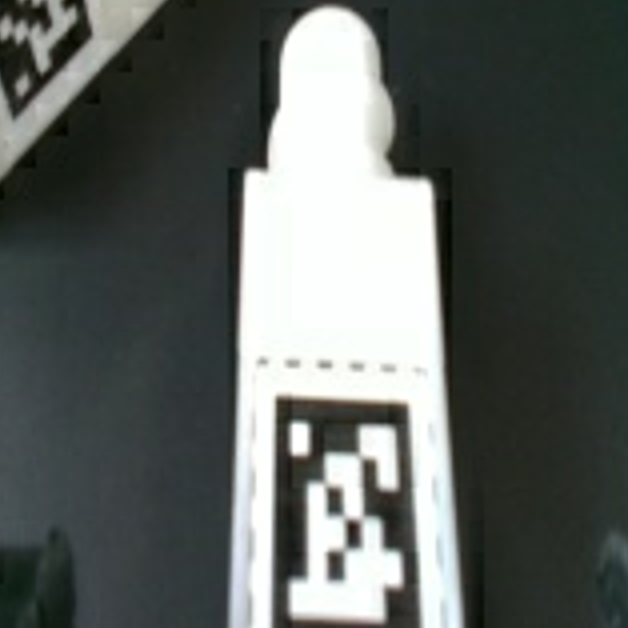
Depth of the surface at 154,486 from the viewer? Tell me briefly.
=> Roughly 11.7 centimetres.
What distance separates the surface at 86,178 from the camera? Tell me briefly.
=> 13.4 centimetres or so.
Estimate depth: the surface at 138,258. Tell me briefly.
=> That's 13.0 centimetres.
